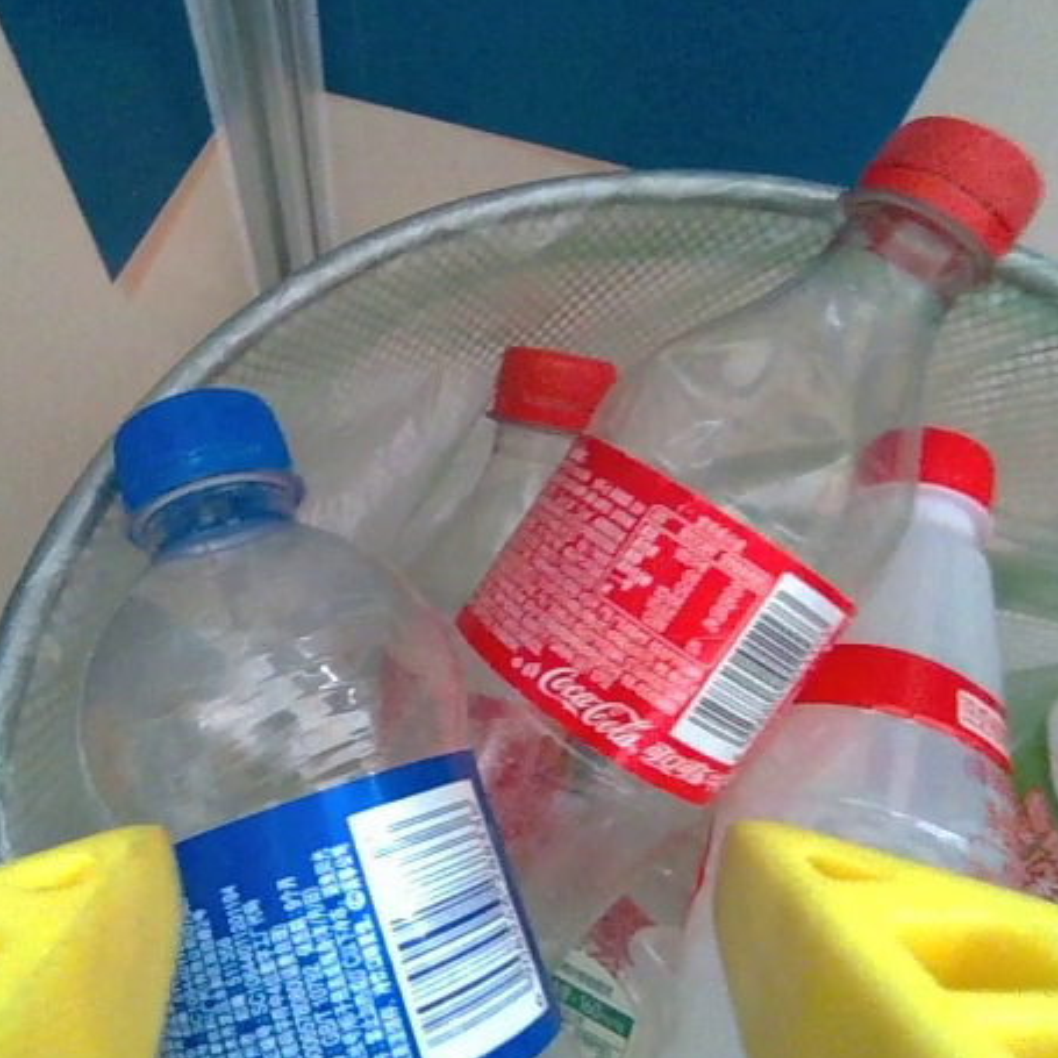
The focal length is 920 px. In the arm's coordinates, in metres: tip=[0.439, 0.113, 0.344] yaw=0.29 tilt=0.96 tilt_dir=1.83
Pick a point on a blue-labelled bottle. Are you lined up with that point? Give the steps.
Blue-labelled bottle: pixel (315, 835)
Going straight down, the gripper lands at: (437, 908)
Gap right in the image ~ -0.017 m
Gap up in the image ~ 0.009 m
Image right, in the arm's axes = (cos(yaw), sin(yaw)) = (cos(0.29), sin(0.29)) = (0.958, 0.286)
Image up, in the arm's axes = (-sin(yaw), cos(yaw)) = (-0.286, 0.958)
Move = gap right * image right + gap up * image up = -0.017 * (0.958, 0.286) + 0.009 * (-0.286, 0.958) = (-0.019, 0.004) m
Goal = tip + move = (0.439, 0.113) + (-0.019, 0.004) = (0.420, 0.117) m
Distance to move = sqrt((-0.019)**2 + 0.004**2) = 0.019 m
Lined up (within 0.02 m)? 0.019 < 0.02, so yes
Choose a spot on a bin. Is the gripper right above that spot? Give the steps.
Bin: pixel (384, 249)
Going straight down, the gripper lands at: (437, 908)
Gap right in the image ~ -0.010 m
Gap up in the image ~ 0.131 m
Image right, in the arm's axes = (cos(yaw), sin(yaw)) = (cos(0.29), sin(0.29)) = (0.958, 0.286)
Image up, in the arm's axes = (-sin(yaw), cos(yaw)) = (-0.286, 0.958)
Move = gap right * image right + gap up * image up = -0.010 * (0.958, 0.286) + 0.131 * (-0.286, 0.958) = (-0.047, 0.123) m
Goal = tip + move = (0.439, 0.113) + (-0.047, 0.123) = (0.392, 0.236) m
Distance to move = sqrt((-0.047)**2 + 0.123**2) = 0.132 m
Lined up (within 0.02 m)? 0.132 >= 0.02, so no
